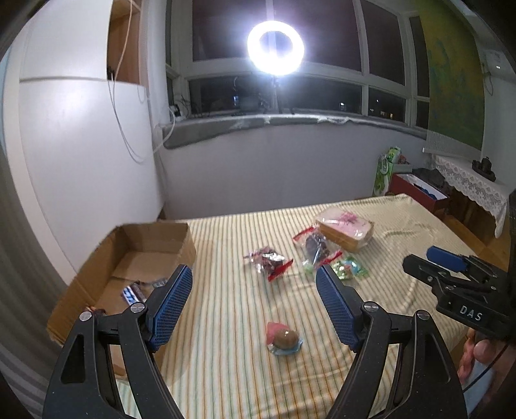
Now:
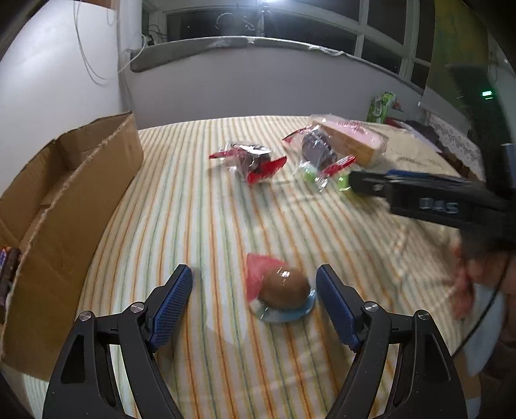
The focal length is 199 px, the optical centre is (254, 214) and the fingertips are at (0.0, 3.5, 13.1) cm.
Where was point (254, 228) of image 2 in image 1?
[272, 308]
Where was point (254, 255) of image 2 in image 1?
[271, 322]
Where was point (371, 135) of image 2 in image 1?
[358, 225]
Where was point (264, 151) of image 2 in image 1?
[279, 259]
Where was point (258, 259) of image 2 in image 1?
[273, 324]
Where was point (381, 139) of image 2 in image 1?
[367, 227]
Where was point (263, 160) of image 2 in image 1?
[278, 265]
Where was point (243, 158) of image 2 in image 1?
[265, 264]
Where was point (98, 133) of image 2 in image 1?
[159, 231]
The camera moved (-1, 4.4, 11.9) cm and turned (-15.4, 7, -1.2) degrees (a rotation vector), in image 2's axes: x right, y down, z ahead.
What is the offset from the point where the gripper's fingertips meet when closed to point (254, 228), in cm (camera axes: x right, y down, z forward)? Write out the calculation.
Same point in image 1: (272, 308)
Lens distortion: too large to triangulate
Depth ≈ 14.7 cm
Right of the camera = (x - centre x) × depth / focal length = (254 - 254) × 14.7 / 199 = 0.0 cm
Down from the camera = (y - centre y) × depth / focal length = (228 - 214) × 14.7 / 199 = 1.0 cm
Offset = (right, down, depth) - fingertips = (0.0, 1.0, 14.7) - (0.0, 3.5, 13.1) = (0.0, -2.5, 1.6) cm
Between the fingers? no
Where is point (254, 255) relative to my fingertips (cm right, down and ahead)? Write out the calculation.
Same point in image 1: (271, 322)
Lens distortion: too large to triangulate
Depth ≈ 12.0 cm
Right of the camera = (x - centre x) × depth / focal length = (254 - 254) × 12.0 / 199 = 0.0 cm
Down from the camera = (y - centre y) × depth / focal length = (255 - 214) × 12.0 / 199 = 2.5 cm
Offset = (right, down, depth) - fingertips = (0.0, 2.5, 12.0) - (0.0, 3.5, 13.1) = (0.0, -1.0, -1.1) cm
Between the fingers? maybe
